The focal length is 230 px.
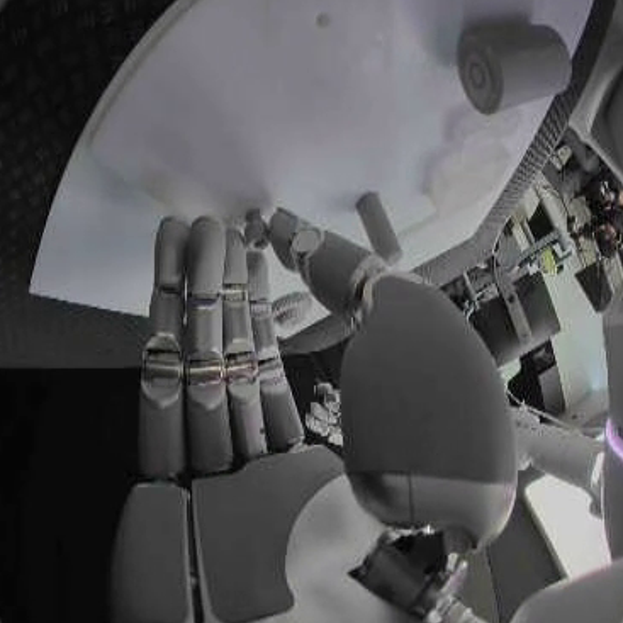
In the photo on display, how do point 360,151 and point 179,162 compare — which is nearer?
point 179,162

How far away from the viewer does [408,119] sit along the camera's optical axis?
0.097 m

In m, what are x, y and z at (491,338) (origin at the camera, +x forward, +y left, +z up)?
(1.052, -1.012, -0.118)

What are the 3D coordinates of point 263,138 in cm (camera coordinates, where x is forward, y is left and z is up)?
(7.9, 1.8, 5.5)

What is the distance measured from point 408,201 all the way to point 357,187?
7.1cm

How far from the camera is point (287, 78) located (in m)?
0.062

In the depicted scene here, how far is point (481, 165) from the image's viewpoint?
133 millimetres

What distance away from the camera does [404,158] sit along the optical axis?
0.124 metres

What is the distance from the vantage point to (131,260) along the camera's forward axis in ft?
0.367

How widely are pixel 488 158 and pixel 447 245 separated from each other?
21.7 cm

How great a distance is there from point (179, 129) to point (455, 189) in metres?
0.185

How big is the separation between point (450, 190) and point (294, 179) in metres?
0.127

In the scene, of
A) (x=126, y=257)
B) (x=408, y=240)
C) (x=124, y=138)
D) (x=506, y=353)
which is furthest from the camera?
(x=506, y=353)

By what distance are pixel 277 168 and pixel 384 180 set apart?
7.4 cm

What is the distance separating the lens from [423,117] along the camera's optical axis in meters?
0.099

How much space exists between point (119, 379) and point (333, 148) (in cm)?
33.8

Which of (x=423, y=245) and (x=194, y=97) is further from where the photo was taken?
(x=423, y=245)

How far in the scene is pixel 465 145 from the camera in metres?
0.113

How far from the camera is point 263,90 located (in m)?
0.063

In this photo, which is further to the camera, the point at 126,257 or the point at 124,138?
the point at 126,257

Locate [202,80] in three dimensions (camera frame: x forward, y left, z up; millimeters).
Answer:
(52, 33, 57)

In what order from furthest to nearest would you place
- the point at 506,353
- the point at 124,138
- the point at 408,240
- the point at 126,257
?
the point at 506,353 → the point at 408,240 → the point at 126,257 → the point at 124,138

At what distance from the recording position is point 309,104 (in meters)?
0.074
